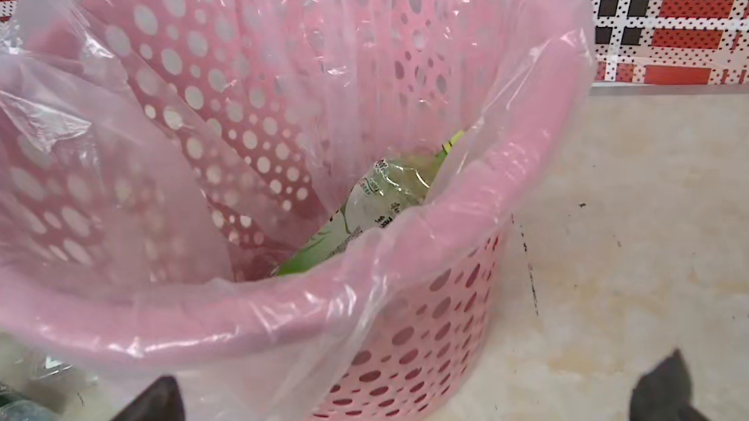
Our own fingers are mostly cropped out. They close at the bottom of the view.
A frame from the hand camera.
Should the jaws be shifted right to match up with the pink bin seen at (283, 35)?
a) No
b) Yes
a
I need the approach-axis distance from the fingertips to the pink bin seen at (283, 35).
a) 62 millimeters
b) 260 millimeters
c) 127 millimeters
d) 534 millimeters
b
